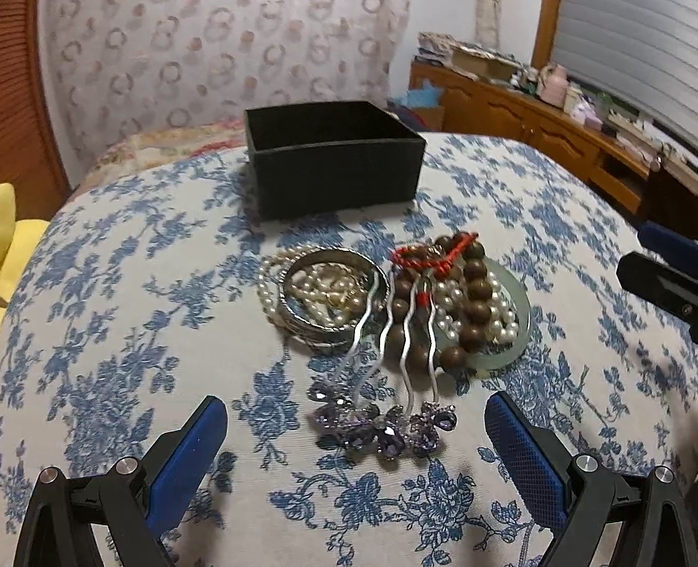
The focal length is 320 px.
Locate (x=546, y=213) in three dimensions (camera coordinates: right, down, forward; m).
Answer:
(0.199, -0.075, 0.278)

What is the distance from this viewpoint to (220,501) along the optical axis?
10.2 centimetres

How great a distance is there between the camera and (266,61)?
5.276 feet

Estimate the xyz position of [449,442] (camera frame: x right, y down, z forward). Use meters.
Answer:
(0.045, 0.070, 0.126)

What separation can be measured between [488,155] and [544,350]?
0.299 meters

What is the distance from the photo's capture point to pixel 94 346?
0.480ft

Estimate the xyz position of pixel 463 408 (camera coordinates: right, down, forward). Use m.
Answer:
(0.054, 0.059, 0.137)

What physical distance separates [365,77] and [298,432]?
2287mm

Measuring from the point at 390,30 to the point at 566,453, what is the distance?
237.1cm

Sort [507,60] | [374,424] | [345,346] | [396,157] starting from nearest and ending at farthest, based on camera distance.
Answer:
[374,424], [345,346], [396,157], [507,60]

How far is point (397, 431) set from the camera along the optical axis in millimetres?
117

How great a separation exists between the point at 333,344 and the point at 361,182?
0.129 meters

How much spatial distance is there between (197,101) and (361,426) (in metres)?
2.142

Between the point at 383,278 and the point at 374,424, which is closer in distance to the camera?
the point at 374,424

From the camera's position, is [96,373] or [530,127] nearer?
[96,373]

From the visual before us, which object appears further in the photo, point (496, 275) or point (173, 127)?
point (173, 127)

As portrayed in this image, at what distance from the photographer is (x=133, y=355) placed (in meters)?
0.146

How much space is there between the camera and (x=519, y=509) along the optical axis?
100mm

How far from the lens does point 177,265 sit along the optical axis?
197 millimetres

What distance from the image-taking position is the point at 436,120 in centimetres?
175.3

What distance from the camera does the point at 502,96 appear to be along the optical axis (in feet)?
4.322

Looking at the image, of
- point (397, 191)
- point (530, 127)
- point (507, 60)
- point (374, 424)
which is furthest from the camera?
point (507, 60)

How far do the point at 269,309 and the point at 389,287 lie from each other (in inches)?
2.59
